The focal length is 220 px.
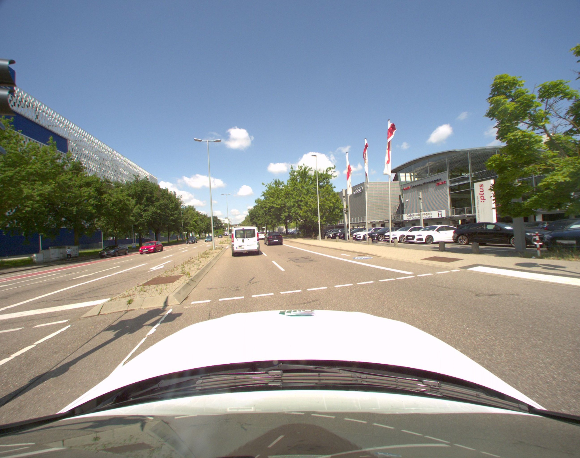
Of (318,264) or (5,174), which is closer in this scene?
(318,264)

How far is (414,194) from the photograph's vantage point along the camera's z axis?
36.6 metres

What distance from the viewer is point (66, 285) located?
865cm

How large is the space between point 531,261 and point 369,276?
5.36 meters

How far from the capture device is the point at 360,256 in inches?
462

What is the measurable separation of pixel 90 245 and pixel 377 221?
70.6 meters

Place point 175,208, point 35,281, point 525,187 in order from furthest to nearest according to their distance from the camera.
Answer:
point 175,208 → point 35,281 → point 525,187

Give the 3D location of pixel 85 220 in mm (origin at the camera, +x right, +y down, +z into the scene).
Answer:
(-28518, -1033, 29716)

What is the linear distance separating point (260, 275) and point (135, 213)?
144 ft

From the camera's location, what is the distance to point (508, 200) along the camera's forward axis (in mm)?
8417

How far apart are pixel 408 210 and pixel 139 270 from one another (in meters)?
39.4

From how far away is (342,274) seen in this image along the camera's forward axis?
23.5ft

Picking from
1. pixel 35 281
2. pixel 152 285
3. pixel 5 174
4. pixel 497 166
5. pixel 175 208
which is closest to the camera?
pixel 152 285

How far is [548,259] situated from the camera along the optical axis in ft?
23.1

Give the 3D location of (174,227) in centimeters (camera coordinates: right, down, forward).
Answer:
(-3482, -20, 6305)

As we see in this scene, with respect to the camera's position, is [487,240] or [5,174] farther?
[5,174]

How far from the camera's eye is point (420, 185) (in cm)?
3526

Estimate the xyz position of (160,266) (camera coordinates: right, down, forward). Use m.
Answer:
(-7.74, 2.18, 12.55)

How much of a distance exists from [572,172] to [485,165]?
8.22ft

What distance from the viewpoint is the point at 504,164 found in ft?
26.9

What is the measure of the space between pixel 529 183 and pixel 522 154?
4.68 ft

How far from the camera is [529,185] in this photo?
8.05 m

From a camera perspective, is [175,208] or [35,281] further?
[175,208]
